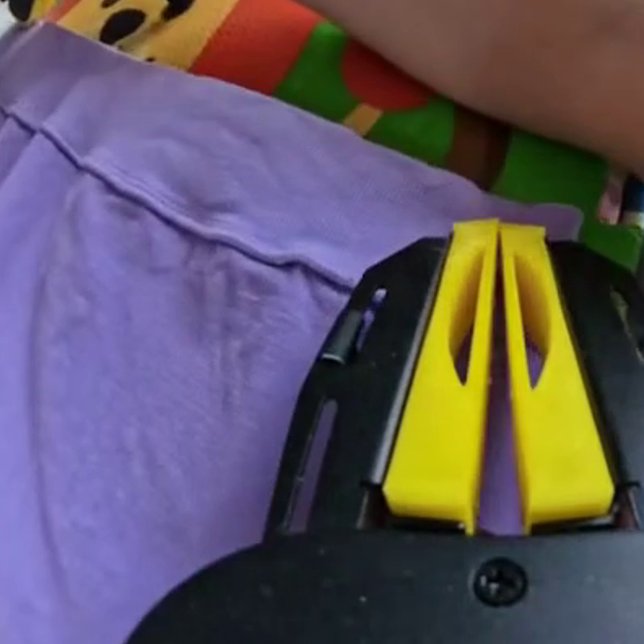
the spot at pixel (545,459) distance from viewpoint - 6.5cm
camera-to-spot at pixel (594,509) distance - 5.8cm
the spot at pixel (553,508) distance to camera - 6.0cm
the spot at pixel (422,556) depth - 5.5cm
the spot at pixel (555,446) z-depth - 6.6cm
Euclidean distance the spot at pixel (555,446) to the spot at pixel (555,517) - 1.2cm
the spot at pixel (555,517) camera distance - 6.0cm
